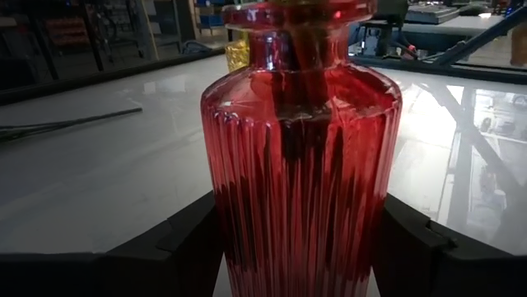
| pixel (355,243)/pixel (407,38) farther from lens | pixel (407,38) |
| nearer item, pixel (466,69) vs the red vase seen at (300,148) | the red vase seen at (300,148) |
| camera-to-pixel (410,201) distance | 20.6 cm |
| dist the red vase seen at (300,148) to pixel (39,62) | 391.6 cm |
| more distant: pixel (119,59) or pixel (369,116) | pixel (119,59) |
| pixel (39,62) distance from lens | 291.1 cm |
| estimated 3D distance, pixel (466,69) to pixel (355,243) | 58.6 cm |
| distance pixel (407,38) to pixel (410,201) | 74.5 cm |
